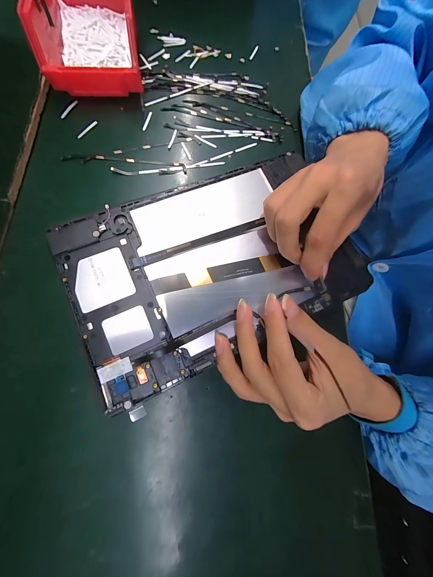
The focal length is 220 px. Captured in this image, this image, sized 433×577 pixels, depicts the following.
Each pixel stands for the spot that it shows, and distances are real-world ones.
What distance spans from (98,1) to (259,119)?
25.3cm

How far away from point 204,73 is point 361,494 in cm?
51.6

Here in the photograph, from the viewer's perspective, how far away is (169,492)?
0.194m

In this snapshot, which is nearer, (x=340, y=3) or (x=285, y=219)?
(x=285, y=219)

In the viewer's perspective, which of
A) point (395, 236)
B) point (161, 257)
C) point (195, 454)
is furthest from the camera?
point (395, 236)

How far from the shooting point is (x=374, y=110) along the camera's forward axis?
186mm

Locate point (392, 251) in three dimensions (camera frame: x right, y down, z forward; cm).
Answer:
(23.1, -5.1, 29.4)

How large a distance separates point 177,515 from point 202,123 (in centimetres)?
40.4

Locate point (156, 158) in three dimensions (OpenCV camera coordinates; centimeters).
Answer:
(-7.2, -15.8, 25.7)

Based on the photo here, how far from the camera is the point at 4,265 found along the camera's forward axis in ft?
0.698

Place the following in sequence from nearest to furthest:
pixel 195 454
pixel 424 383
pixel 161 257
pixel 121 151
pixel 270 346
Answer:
pixel 270 346 < pixel 161 257 < pixel 195 454 < pixel 424 383 < pixel 121 151

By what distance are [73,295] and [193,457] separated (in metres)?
0.169

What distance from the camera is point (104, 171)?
0.245 meters

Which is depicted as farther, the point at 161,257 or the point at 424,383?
the point at 424,383

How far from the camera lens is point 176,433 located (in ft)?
0.673

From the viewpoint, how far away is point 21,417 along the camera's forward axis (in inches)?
7.51

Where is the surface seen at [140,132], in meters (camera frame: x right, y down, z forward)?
(-0.093, -0.195, 0.262)

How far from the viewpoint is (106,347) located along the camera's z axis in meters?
0.166

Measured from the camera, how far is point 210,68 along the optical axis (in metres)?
0.297

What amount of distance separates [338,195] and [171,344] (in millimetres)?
157

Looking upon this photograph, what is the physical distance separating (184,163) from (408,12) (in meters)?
0.255

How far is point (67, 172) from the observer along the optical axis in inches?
9.62

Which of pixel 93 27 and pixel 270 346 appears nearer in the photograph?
pixel 270 346
